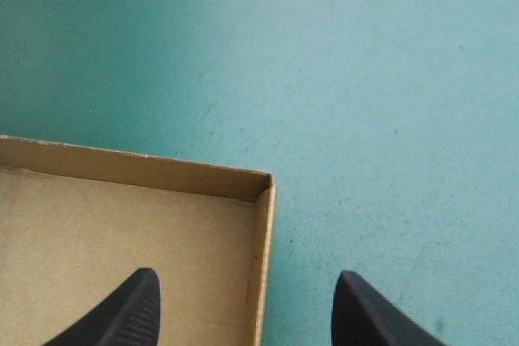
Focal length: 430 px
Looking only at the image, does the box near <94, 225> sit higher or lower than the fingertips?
higher

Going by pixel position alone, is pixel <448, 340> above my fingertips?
no

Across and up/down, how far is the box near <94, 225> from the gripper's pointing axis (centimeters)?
11.1 to the left; 6.6 down

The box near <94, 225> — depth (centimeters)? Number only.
32.0

